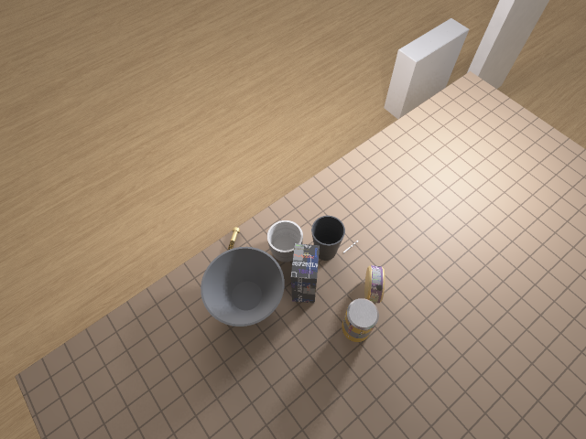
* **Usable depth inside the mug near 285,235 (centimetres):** 7
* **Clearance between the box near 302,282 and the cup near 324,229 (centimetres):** 3
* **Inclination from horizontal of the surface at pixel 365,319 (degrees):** 0
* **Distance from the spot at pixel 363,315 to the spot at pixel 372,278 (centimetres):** 11
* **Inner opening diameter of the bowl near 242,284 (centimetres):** 18
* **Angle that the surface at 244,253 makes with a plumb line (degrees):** 33
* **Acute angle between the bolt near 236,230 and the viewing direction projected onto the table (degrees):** 15
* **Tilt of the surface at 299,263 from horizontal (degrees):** 0
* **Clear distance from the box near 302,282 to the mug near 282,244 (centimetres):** 1
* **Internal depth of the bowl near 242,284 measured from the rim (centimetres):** 8
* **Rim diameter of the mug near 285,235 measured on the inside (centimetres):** 8
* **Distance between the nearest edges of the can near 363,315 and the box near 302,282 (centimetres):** 8
